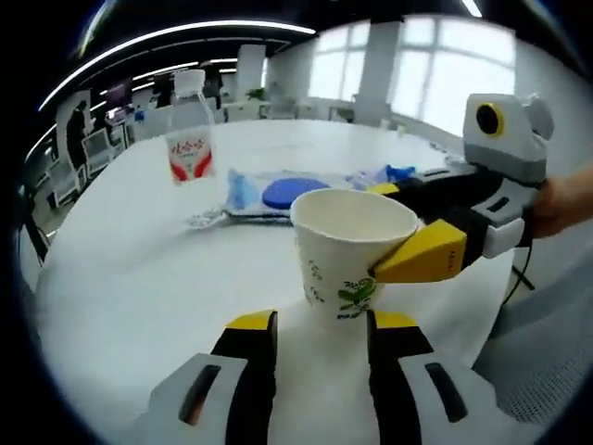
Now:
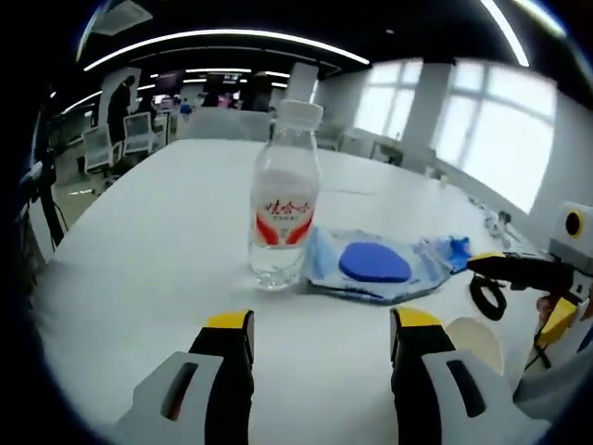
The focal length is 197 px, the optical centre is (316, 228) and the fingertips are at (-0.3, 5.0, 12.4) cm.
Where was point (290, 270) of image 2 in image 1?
[215, 208]
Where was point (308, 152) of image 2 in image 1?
[199, 104]
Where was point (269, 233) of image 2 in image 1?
[179, 171]
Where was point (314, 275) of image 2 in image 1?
[235, 207]
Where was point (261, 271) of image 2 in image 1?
[193, 216]
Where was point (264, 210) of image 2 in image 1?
[172, 154]
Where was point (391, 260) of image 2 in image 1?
[316, 188]
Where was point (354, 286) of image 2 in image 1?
[272, 212]
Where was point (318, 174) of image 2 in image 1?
[209, 118]
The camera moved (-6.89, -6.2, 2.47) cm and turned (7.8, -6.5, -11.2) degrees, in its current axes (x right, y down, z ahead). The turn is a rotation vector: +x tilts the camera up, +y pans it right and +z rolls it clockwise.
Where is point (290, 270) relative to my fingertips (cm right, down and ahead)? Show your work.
In image 1: (215, 208)
Lens distortion: too large to triangulate
Depth by eye ≈ 19.0 cm
Right of the camera = (x − centre x) × depth / focal length = (290 − 316) × 19.0 / 197 = -2.5 cm
Down from the camera = (y − centre y) × depth / focal length = (270 − 228) × 19.0 / 197 = 4.1 cm
From the fingertips = (right, down, depth) − fingertips = (-2.5, 4.1, 19.0) − (-0.3, 5.0, 12.4) = (-2.2, -0.9, 6.6) cm
Would closing now pinch that exact spot? no
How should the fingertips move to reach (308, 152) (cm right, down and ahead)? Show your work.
In image 1: (199, 104)
Lens distortion: too large to triangulate
Depth by eye ≈ 14.0 cm
Right of the camera ≈ -0.7 cm
Down from the camera ≈ -5.7 cm
From the fingertips = (right, down, depth) − fingertips = (-0.7, -5.7, 14.0) − (-0.3, 5.0, 12.4) = (-0.4, -10.7, 1.6) cm
Would closing now pinch that exact spot? no
